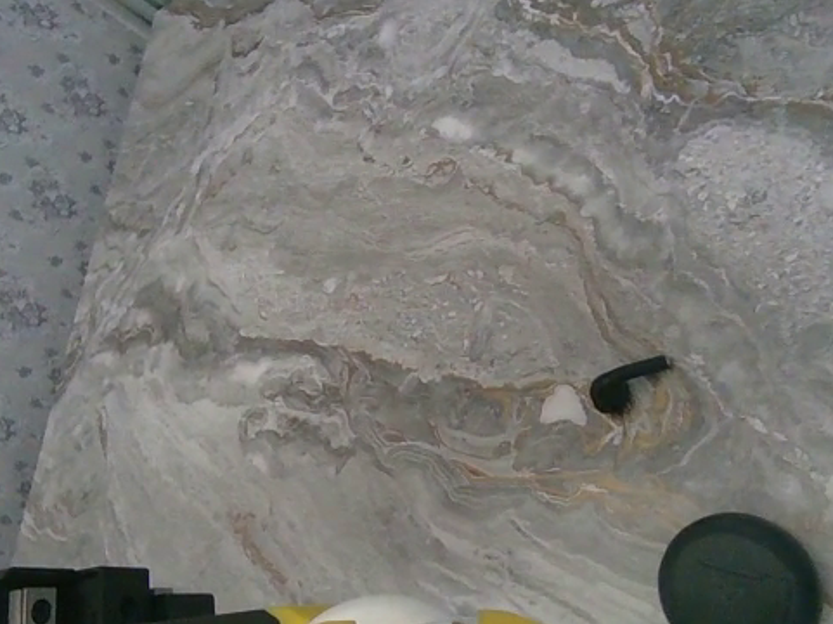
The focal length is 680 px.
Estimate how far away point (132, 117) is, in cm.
67.6
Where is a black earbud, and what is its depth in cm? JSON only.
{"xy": [612, 396], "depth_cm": 27.1}
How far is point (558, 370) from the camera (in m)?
0.296
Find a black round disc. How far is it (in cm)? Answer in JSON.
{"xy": [740, 590], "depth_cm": 21.3}
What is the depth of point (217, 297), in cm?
48.8
